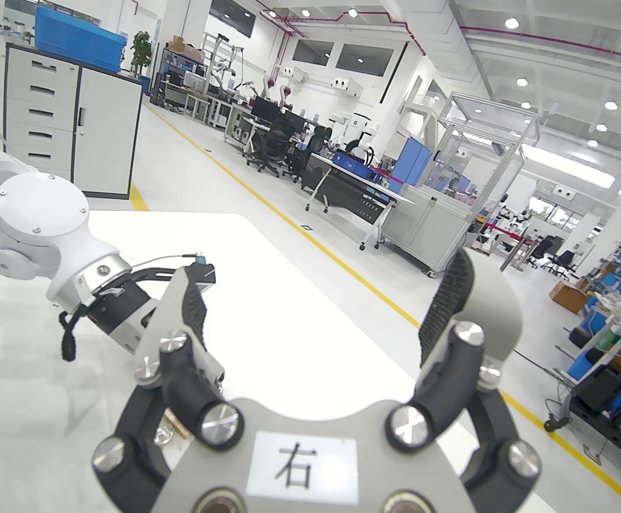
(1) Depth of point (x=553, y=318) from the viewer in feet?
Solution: About 11.3 ft
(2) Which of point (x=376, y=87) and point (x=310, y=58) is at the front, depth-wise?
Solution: Point (x=376, y=87)
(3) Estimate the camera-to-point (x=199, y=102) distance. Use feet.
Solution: About 19.0 ft
